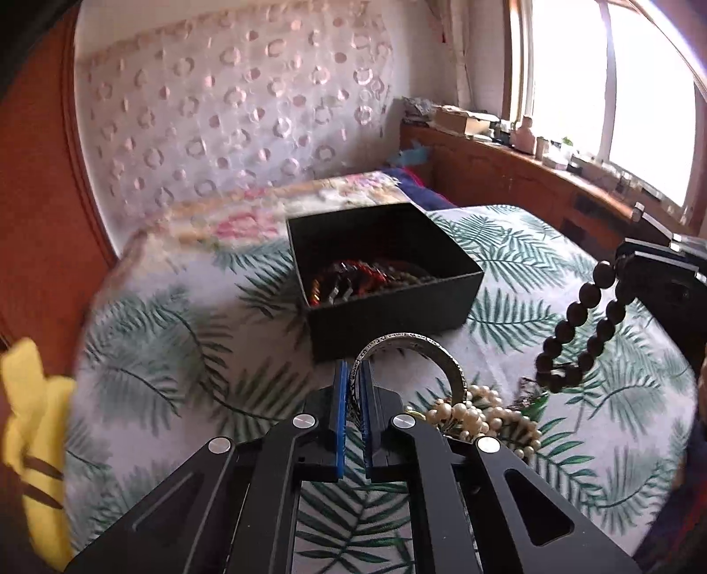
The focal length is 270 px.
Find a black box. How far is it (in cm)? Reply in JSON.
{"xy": [396, 232], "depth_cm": 26.9}
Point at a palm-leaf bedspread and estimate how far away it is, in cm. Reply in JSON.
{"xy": [197, 351], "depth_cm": 19.7}
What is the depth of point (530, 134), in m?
1.12
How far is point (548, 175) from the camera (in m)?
0.97
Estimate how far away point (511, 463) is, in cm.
5.4
